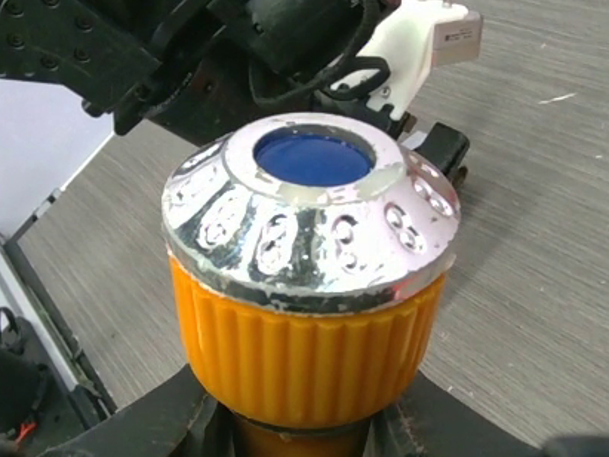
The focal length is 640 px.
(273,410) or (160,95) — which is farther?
(160,95)

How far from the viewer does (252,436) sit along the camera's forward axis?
96mm

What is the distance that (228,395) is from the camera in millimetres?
87

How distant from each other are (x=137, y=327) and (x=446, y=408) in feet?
1.534

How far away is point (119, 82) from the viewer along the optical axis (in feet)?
0.836

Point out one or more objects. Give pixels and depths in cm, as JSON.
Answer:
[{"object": "orange faucet", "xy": [307, 330], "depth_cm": 7.5}]

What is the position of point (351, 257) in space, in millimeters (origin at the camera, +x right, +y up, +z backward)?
(6, -3, -75)

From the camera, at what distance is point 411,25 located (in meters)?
0.330

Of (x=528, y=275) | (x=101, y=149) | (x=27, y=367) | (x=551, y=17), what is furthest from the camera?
(x=101, y=149)

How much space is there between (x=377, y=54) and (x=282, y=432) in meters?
0.270

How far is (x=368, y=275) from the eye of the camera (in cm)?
7.4

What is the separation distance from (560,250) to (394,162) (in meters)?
0.321

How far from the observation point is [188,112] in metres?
0.278

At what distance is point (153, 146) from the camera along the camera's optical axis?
671mm

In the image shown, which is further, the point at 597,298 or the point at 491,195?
the point at 491,195

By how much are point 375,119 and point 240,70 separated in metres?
0.080

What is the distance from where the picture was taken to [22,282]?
0.654m

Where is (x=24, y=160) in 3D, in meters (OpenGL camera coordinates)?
(-0.331, 0.079, -0.767)
